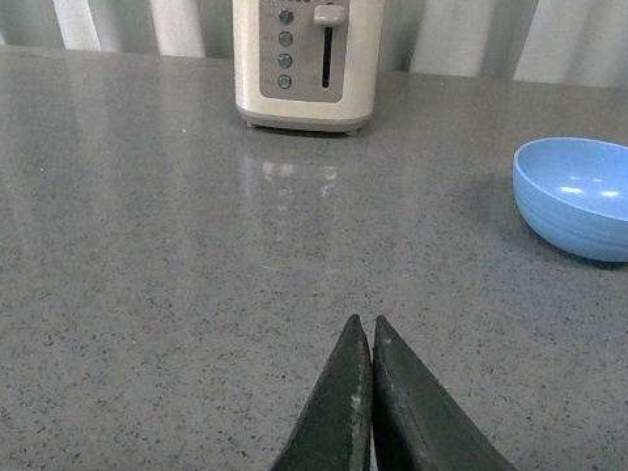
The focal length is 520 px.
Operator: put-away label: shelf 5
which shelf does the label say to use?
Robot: The label says shelf 5.
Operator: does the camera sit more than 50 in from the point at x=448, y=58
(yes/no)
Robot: no
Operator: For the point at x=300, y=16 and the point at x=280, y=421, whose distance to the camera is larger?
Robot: point at x=300, y=16
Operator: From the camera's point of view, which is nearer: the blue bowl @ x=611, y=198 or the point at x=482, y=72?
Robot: blue bowl @ x=611, y=198
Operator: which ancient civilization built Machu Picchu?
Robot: The Inca
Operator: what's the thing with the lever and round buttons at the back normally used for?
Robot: Toasting bread
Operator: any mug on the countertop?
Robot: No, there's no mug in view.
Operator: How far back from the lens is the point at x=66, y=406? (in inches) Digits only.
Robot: 10.4
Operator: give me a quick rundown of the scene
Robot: A cream toaster with a grey front panel stands at the back of a speckled grey surface, with pale pleated fabric behind it. A light blue bowl sits at the right, partly cut off by the frame. Dark gripper fingers come in from the bottom edge.
